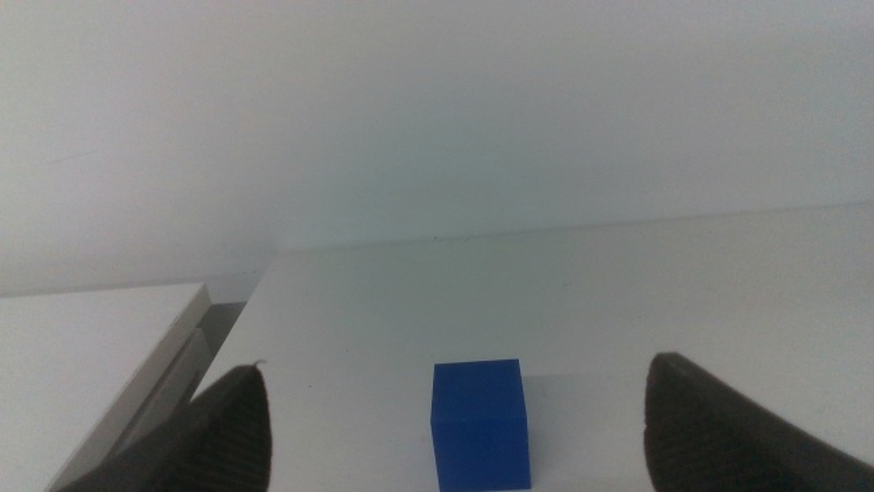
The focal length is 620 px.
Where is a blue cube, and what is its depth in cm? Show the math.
Location: (478, 398)
Edge pixels: (432, 429), (526, 423)
Apparent size = sqrt((526 - 432)^2 + (429 - 423)^2) = 94 px
Real size: about 4.7 cm
Distance from the camera = focal length * real size / apparent size = 620 * 4.7 / 94 = 31.0 cm
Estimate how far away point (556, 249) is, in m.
0.590
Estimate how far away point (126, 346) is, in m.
0.503
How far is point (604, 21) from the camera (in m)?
0.537
